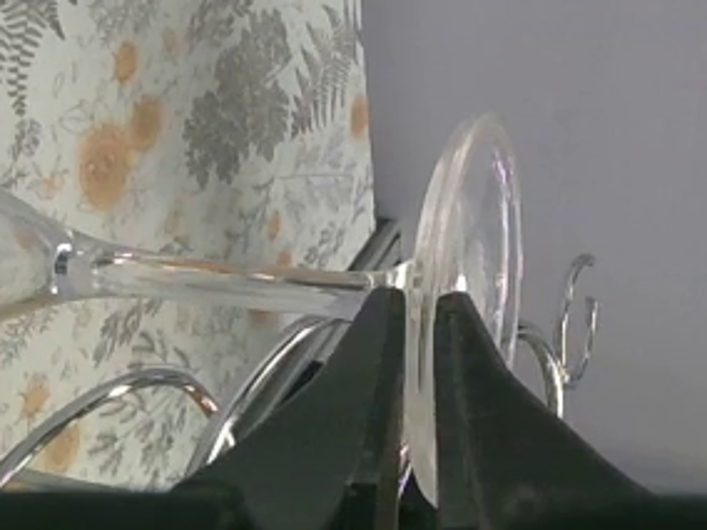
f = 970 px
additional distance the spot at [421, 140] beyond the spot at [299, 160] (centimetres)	17.8
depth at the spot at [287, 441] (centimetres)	8.8
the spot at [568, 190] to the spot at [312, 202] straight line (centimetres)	26.1
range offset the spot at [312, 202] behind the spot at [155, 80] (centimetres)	23.0
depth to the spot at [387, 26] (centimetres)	87.0
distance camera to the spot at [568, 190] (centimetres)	88.8
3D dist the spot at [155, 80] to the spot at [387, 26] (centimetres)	37.6
